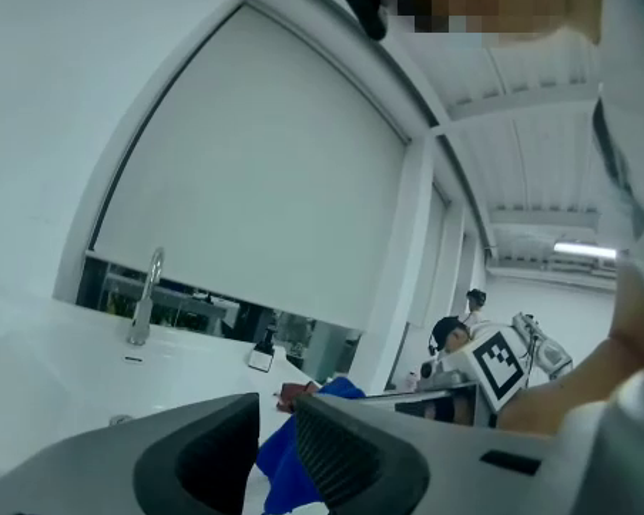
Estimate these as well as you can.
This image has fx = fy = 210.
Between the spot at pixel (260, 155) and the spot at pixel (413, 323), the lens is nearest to the spot at pixel (260, 155).
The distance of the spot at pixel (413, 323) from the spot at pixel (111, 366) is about 88 inches.
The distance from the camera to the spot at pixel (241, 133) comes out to 34 inches.
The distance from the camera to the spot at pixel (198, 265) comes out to 29 inches.
